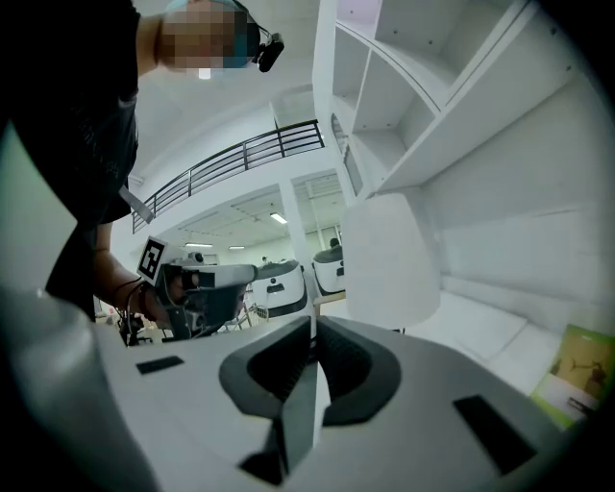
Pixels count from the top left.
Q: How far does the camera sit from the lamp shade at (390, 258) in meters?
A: 0.17 m from the camera.
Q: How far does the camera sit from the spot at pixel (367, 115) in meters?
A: 0.46 m from the camera.
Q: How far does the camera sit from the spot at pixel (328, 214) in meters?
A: 4.04 m from the camera.
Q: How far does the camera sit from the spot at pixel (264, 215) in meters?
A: 3.85 m from the camera.
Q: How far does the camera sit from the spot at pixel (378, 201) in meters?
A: 0.18 m from the camera.
